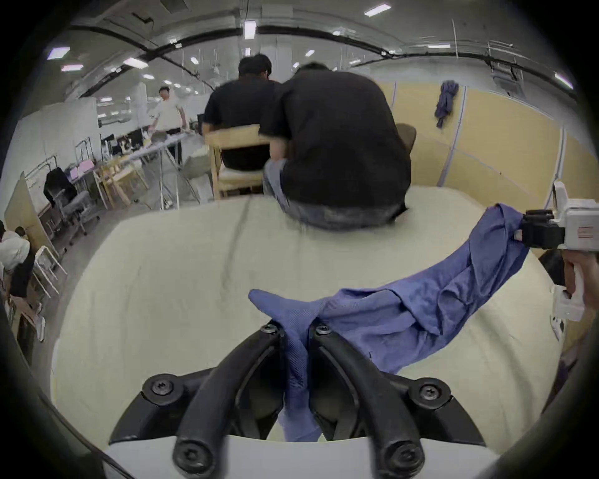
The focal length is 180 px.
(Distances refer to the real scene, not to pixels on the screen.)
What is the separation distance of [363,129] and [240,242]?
41.3 cm

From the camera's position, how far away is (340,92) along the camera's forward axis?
0.362m

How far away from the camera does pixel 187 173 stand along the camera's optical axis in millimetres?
1303

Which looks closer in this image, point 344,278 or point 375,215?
point 344,278

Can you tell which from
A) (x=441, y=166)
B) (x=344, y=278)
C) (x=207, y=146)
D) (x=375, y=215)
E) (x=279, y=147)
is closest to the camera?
(x=344, y=278)

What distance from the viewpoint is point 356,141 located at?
0.369 meters

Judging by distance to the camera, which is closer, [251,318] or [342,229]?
[251,318]

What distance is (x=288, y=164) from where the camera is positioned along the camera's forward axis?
0.410 metres

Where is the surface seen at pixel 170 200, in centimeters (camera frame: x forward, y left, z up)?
(144.5, 129.6, 40.4)

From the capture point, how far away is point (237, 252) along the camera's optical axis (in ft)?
1.279

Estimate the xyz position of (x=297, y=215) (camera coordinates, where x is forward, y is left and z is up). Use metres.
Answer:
(0.480, 0.007, 0.067)

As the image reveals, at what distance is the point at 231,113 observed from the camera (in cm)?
66.4

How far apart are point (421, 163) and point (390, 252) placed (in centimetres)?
171.2

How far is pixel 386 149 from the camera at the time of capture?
0.386 m

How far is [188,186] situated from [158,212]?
3.193ft

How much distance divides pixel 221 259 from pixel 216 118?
0.771 m

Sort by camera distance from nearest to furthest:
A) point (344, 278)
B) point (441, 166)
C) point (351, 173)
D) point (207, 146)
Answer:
1. point (344, 278)
2. point (351, 173)
3. point (207, 146)
4. point (441, 166)

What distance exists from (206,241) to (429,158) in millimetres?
1981

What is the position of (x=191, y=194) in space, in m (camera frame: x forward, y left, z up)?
(1.413, 1.005, 0.428)

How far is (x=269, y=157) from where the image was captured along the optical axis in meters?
0.893

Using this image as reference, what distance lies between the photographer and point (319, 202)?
1.369ft

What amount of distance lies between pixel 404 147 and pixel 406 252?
0.299 meters
